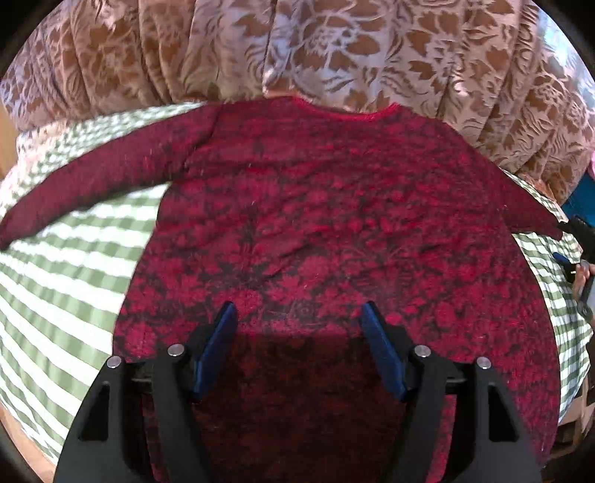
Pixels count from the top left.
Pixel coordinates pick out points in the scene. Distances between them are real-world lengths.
### Can you estimate how far point (x=231, y=62) is from point (x=280, y=105)?
16 cm.

### Estimate depth: point (x=404, y=293).
13 cm.

### Camera distance of point (x=318, y=75)?
34 cm.

### How far apart are point (x=431, y=188) and point (x=246, y=284) in real space, point to point?
20 cm.

### Guess how far point (x=231, y=62) is from the lens.
29 cm.

